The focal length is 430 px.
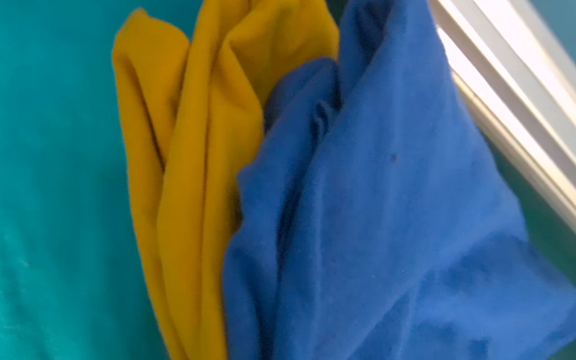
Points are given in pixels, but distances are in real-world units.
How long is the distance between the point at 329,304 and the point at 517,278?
9.5 cm

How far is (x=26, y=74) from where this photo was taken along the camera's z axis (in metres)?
0.160

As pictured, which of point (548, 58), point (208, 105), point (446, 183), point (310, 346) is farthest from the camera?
point (548, 58)

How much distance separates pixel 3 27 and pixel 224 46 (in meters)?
0.107

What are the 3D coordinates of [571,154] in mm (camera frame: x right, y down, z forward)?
(118, -11, 198)

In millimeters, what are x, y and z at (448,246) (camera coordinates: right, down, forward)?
(46, 17, 137)

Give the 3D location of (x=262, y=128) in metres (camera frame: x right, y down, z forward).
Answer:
(-0.007, -0.013, 0.111)

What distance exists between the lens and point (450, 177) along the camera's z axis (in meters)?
0.133

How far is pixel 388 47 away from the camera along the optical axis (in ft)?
0.369

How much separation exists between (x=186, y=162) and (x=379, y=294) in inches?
2.14

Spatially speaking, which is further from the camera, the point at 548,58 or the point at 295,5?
the point at 548,58

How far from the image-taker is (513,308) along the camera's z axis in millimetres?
167

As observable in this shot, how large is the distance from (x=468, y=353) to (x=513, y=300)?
0.024m

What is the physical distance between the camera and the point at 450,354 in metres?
0.154

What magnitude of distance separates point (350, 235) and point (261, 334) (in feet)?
0.099

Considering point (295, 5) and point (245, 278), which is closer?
point (245, 278)

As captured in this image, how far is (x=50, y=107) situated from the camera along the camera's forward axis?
0.163 metres

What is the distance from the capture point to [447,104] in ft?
0.419

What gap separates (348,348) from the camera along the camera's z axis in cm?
10.2

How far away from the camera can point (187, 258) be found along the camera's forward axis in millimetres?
96

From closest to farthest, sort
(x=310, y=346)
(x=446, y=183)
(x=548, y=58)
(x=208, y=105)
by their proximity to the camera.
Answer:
(x=310, y=346) < (x=208, y=105) < (x=446, y=183) < (x=548, y=58)

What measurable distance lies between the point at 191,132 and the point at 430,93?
67 millimetres
